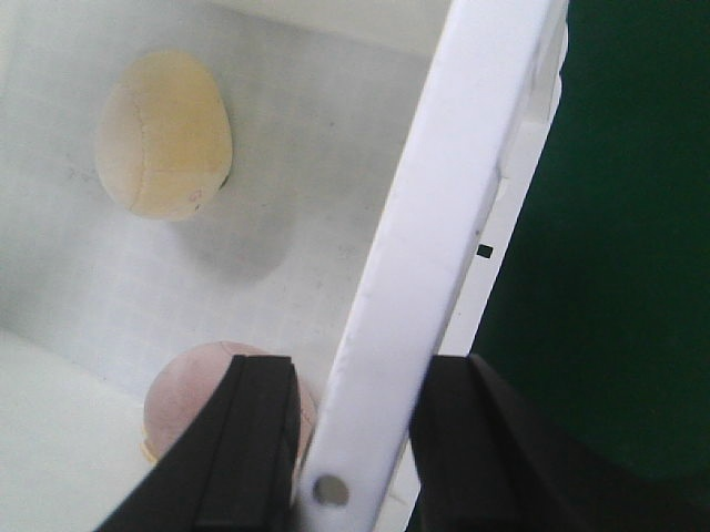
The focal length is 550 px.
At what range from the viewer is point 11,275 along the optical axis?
404 mm

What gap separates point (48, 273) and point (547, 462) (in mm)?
402

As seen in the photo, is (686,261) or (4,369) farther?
(4,369)

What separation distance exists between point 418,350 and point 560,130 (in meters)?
0.249

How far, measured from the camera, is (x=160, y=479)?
7.5 cm

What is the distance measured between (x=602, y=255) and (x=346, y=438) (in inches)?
9.82

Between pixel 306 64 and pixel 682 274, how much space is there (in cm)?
23.7

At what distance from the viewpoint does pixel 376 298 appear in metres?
0.087

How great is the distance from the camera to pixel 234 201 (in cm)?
34.6

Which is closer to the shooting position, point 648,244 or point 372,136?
point 648,244

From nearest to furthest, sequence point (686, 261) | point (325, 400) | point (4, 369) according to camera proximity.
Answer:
point (325, 400) → point (686, 261) → point (4, 369)

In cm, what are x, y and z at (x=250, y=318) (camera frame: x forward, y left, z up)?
(34.7, 6.7, -4.4)

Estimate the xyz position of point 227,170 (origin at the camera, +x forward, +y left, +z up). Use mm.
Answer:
(325, 76, 47)

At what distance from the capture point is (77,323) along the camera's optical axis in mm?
386

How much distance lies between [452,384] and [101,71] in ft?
1.188

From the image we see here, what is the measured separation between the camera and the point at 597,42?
0.961 feet

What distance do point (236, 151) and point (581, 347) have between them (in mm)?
233

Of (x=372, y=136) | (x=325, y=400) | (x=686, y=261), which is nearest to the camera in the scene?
(x=325, y=400)

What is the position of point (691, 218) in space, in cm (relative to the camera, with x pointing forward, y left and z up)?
(28.0, -17.0, 1.6)

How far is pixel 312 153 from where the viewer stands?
0.331 metres

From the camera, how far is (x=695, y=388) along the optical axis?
0.281 metres

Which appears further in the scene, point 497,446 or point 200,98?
point 200,98

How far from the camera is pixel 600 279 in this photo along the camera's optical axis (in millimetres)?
294
